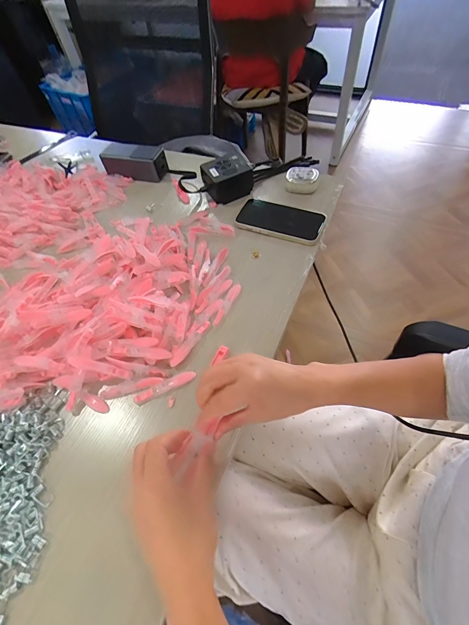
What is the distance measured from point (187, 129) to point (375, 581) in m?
1.975

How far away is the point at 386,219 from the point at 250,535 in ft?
5.570

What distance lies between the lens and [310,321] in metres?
1.244

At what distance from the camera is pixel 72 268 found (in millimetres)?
488

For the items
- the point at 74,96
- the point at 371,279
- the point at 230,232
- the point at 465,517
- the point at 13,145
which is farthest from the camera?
the point at 74,96

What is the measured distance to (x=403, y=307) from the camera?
130.9cm

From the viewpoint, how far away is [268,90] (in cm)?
141.7

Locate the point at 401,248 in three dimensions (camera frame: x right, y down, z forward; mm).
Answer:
(787, -304, 1451)

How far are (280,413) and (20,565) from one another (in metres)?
0.290

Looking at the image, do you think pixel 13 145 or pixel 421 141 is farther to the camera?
pixel 421 141

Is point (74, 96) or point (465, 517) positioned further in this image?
point (74, 96)

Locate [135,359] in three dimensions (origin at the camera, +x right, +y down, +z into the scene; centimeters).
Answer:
(-12.5, 5.9, 38.9)

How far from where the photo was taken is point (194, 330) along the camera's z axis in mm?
413

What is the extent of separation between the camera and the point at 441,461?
399 mm

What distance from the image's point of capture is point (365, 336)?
4.191 feet

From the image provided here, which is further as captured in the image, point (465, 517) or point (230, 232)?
point (230, 232)

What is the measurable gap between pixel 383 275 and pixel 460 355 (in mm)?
1111

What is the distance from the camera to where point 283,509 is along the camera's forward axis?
1.217ft

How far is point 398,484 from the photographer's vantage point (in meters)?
0.410

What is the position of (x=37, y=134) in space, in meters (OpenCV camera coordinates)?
(-0.514, -0.464, 0.802)

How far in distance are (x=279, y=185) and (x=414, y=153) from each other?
208.5 centimetres

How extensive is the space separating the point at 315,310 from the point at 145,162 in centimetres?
86.5

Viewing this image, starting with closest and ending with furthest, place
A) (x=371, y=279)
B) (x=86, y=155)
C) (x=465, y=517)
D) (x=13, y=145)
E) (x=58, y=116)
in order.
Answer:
(x=465, y=517)
(x=86, y=155)
(x=13, y=145)
(x=371, y=279)
(x=58, y=116)
